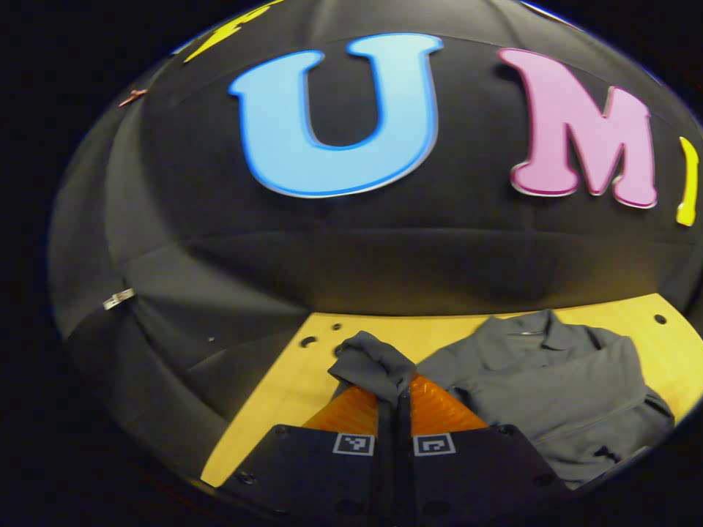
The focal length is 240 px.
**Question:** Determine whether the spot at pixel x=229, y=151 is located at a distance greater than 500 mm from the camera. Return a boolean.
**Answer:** false

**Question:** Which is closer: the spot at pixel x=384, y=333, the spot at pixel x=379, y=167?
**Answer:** the spot at pixel x=379, y=167

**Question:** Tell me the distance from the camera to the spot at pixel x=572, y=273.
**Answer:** 308 mm

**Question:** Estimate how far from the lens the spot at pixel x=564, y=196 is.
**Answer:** 232 mm

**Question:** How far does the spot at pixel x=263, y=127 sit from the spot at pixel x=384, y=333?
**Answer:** 509 mm

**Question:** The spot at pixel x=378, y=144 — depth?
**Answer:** 280 mm

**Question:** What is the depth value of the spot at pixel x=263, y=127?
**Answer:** 297 mm

